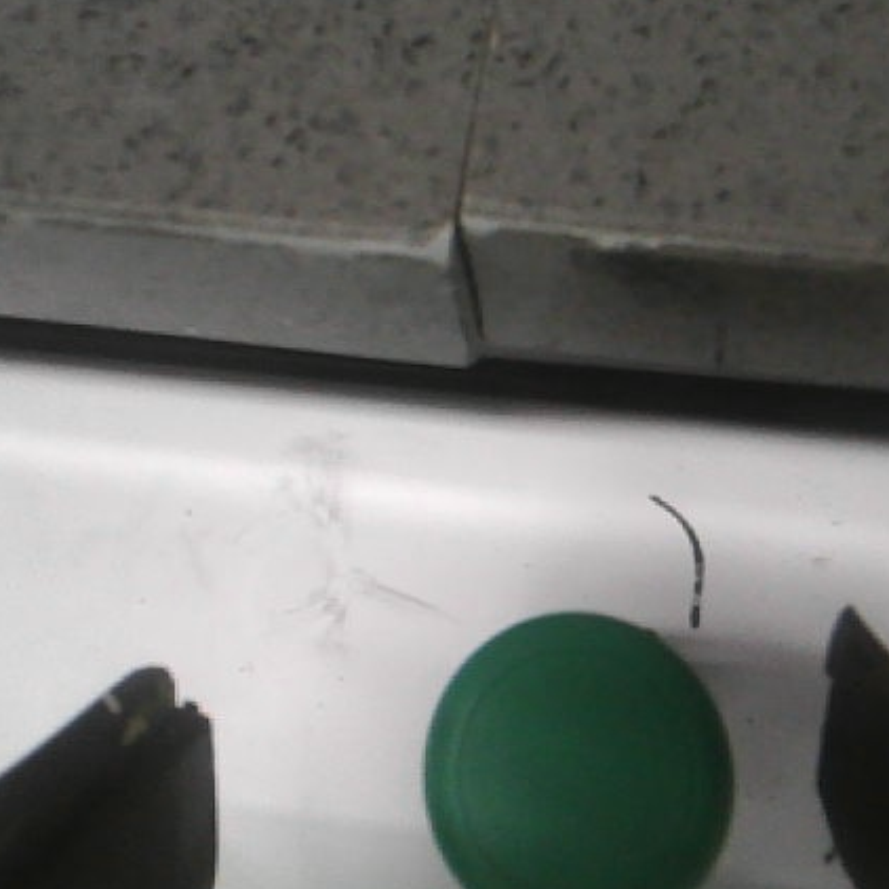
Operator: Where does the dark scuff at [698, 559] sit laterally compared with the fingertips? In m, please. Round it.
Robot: 0.04 m to the right
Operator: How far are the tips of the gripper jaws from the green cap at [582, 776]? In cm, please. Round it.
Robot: Approximately 2 cm
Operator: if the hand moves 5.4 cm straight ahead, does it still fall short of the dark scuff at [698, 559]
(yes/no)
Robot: Yes
